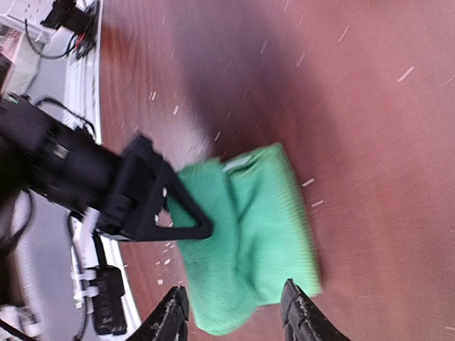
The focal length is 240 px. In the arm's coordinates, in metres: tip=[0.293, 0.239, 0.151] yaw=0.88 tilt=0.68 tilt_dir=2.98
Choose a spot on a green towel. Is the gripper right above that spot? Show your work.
Green towel: at (259, 246)
Where the gripper would land: (287, 248)
Error right in the picture: about -0.027 m
Error up in the picture: about 0.001 m
Picture right, in the arm's axes = (cos(yaw), sin(yaw)) = (cos(0.88), sin(0.88)) = (0.637, 0.771)
Picture up, in the arm's axes = (-sin(yaw), cos(yaw)) = (-0.771, 0.637)
Move = error right * picture right + error up * picture up = -0.027 * (0.637, 0.771) + 0.001 * (-0.771, 0.637) = (-0.018, -0.020) m
Goal = tip + move = (0.293, 0.239) + (-0.018, -0.020) = (0.275, 0.219) m
Distance to move = sqrt((-0.018)^2 + (-0.020)^2) = 0.027 m
Lined up (within 0.02 m)? 0.027 >= 0.02, so no
